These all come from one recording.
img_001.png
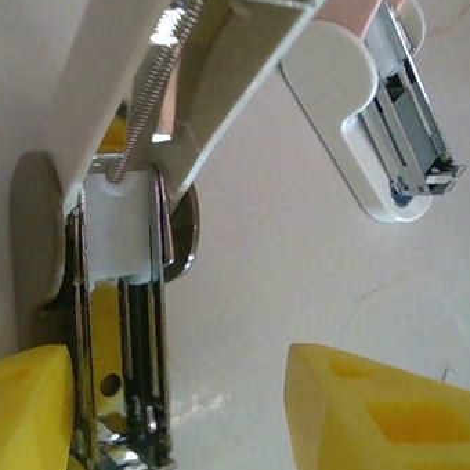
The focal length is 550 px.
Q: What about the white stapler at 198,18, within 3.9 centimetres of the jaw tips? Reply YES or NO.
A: NO
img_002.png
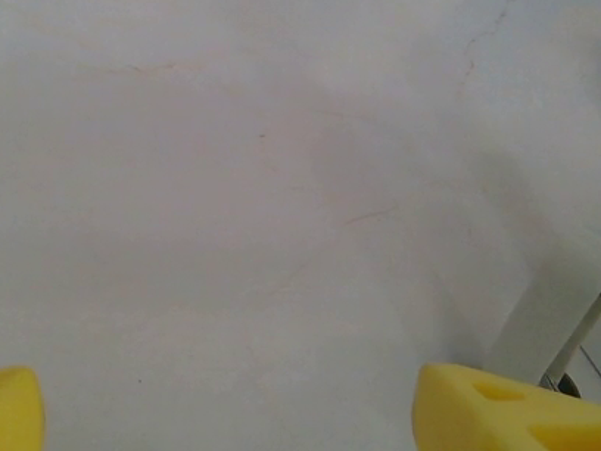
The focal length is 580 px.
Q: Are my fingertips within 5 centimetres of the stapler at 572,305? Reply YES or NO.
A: NO
